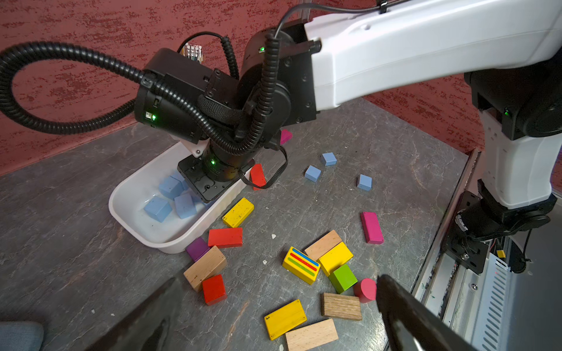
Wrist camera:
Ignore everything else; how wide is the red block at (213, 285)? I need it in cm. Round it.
approximately 3cm
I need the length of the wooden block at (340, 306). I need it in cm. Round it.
approximately 6cm
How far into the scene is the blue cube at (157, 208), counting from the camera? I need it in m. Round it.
approximately 0.36m
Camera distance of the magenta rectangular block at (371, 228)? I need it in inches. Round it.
approximately 16in
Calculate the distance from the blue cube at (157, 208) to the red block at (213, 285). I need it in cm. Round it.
approximately 17cm
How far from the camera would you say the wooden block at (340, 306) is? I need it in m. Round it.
approximately 0.31m
